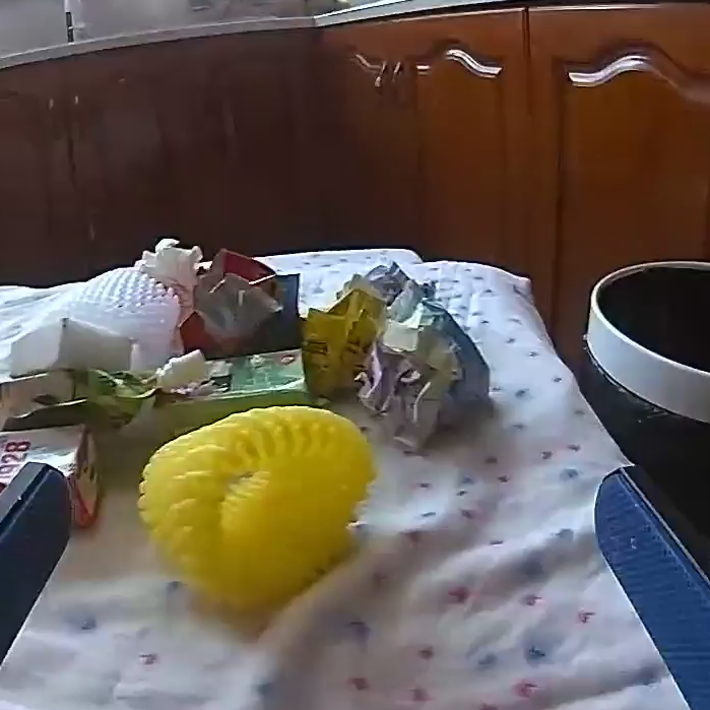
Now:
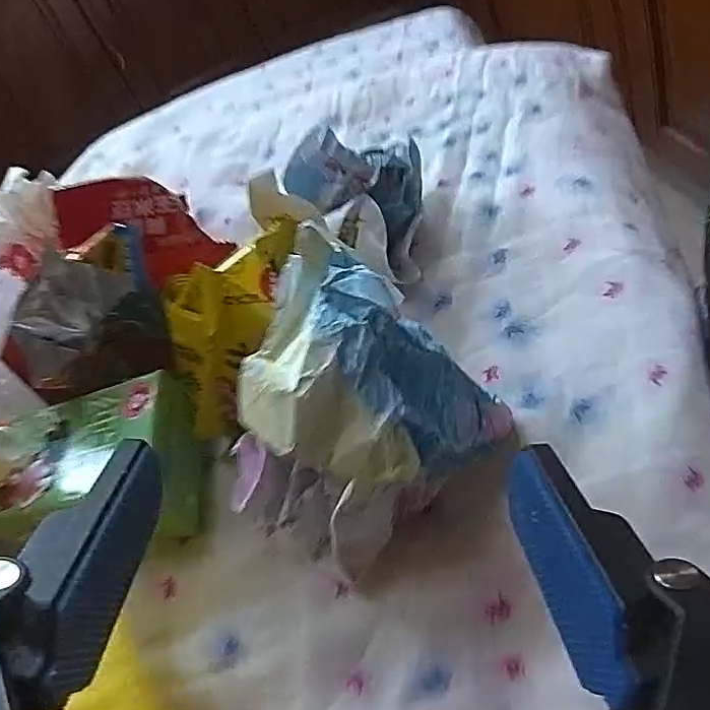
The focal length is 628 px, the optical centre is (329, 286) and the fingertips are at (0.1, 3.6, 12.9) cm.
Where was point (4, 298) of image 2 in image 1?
[167, 303]
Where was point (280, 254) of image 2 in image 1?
[374, 305]
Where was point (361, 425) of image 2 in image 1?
[442, 347]
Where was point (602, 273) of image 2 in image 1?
[528, 349]
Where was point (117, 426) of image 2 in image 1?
[273, 370]
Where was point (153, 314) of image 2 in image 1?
[292, 325]
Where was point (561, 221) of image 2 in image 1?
[504, 333]
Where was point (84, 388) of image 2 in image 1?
[239, 353]
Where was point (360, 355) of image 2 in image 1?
[440, 325]
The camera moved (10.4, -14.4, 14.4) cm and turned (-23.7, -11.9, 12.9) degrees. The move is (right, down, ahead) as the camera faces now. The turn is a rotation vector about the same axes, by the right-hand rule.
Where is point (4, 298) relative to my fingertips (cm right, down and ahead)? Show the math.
In image 1: (167, 303)
Lens distortion: too large to triangulate
Estimated depth: about 24.5 cm
Right of the camera: about -14.0 cm
Down from the camera: about 0.5 cm
From the fingertips = (right, down, depth) - fingertips = (-14.0, 0.5, 24.5) - (0.1, 3.6, 12.9) = (-14.1, -3.1, 11.6) cm
Between the fingers? no
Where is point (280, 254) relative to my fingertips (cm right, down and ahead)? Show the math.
In image 1: (374, 305)
Lens distortion: small
Corrected for the turn = (374, 305) rotated by (23.7, 11.9, -12.9) degrees = (491, 1)
Shift in y = 1 - 254 = -253 px
Pixels from centre = 1 - 286 = -285 px
Depth = (focal length * move down - pixels from centre * move ahead) / shift = (628 * (-14.4) - (-285) * 14.4) / (-253) = (-9043.2 - (-4104)) / (-253) = -4939.2 / (-253) = 19.5 cm
Right of the camera = (x - centre x) * depth / focal length = (280 - 329) * 19.5 / 628 = -1.5 cm
Down from the camera = (y - centre y) * depth / focal length = (254 - 286) * 19.5 / 628 = -1.0 cm
From the fingertips = (right, down, depth) - fingertips = (-1.5, -1.0, 19.5) - (0.1, 3.6, 12.9) = (-1.6, -4.6, 6.6) cm
Between the fingers? no
